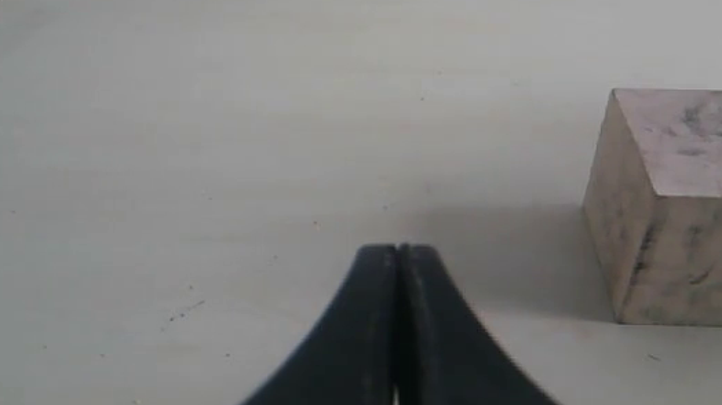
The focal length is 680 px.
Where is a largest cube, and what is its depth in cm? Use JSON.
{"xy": [710, 207], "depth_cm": 26.3}
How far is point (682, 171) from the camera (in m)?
0.273
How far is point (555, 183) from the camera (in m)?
0.386
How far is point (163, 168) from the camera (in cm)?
40.9
